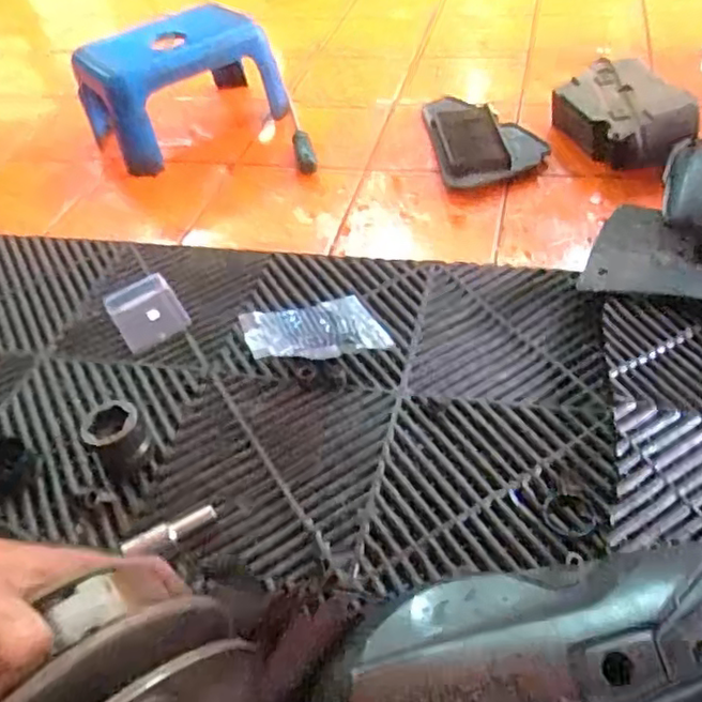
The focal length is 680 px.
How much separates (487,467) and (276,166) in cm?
59.9

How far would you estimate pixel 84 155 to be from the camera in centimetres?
107.7

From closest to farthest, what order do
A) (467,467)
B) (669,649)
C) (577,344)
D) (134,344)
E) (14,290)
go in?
1. (669,649)
2. (467,467)
3. (577,344)
4. (134,344)
5. (14,290)

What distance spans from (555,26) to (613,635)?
130.2cm

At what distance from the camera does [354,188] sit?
0.94 m

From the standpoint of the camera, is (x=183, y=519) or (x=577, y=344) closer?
(x=183, y=519)

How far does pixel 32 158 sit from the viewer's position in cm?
112.1

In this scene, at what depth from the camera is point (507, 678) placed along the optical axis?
38.8 centimetres

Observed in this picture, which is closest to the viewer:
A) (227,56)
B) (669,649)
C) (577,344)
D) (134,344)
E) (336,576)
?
(669,649)

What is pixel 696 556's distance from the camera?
0.44 meters

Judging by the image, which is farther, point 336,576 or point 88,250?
point 88,250

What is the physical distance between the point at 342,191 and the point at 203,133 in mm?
360

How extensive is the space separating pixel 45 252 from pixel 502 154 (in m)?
0.62

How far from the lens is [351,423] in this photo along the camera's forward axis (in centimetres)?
64.2

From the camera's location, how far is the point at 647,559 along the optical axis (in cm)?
44.9

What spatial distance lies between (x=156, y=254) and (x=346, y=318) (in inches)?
12.35

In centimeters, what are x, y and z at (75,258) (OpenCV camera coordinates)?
(-35.3, -12.0, 88.3)

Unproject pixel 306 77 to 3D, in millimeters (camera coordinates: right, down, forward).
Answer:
(-85, -526, 1282)

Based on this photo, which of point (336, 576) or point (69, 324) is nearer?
point (336, 576)

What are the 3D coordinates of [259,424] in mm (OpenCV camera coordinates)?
(-87, 70, 660)

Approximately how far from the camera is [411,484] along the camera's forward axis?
58.6cm

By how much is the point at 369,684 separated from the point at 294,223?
619mm

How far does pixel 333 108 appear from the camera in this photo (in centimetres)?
112.9
